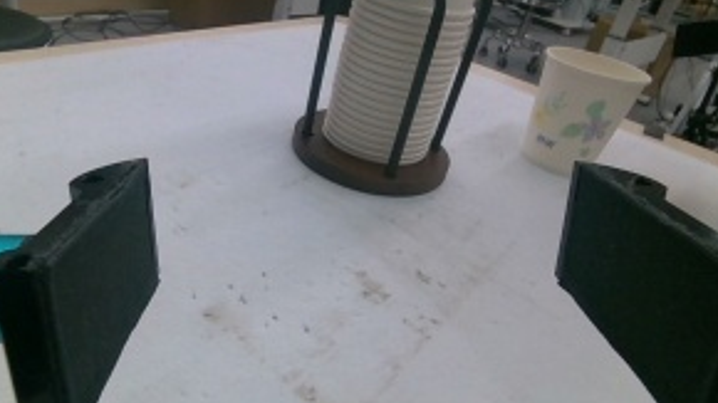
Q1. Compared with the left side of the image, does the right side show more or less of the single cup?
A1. more

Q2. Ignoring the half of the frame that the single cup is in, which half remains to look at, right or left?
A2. left

